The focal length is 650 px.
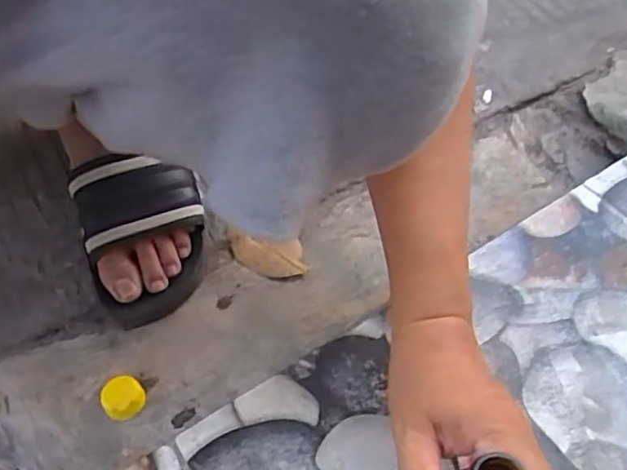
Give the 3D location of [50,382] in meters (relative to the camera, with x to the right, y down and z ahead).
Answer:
(-0.205, 0.114, 0.494)

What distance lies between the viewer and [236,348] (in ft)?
1.635

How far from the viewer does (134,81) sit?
0.265 meters

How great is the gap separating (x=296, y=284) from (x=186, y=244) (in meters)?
0.100

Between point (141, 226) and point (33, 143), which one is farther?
point (33, 143)

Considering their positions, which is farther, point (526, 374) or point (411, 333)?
point (526, 374)

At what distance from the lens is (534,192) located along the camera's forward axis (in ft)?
1.918

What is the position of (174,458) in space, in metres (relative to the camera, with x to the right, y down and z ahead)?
(-0.097, 0.155, 0.444)

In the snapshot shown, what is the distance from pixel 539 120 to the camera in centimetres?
69.4

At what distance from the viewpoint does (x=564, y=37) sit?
0.769 metres

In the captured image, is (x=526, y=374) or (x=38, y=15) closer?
(x=38, y=15)

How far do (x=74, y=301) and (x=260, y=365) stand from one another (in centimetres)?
17.7

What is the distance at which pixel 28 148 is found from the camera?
2.025 feet

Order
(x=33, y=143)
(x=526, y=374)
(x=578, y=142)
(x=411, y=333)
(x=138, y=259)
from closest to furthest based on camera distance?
(x=411, y=333) < (x=526, y=374) < (x=138, y=259) < (x=33, y=143) < (x=578, y=142)

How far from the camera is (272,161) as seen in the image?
23.4cm

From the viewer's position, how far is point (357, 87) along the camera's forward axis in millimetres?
229

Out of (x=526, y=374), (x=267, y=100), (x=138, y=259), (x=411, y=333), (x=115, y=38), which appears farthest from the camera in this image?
(x=138, y=259)

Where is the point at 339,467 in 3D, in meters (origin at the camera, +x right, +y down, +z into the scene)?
(0.017, 0.154, 0.429)

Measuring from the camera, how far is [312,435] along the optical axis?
0.446m

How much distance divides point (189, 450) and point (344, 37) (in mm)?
332

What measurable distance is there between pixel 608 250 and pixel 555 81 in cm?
24.9

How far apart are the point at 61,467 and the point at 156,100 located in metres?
0.311

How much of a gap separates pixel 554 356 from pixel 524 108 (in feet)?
1.023
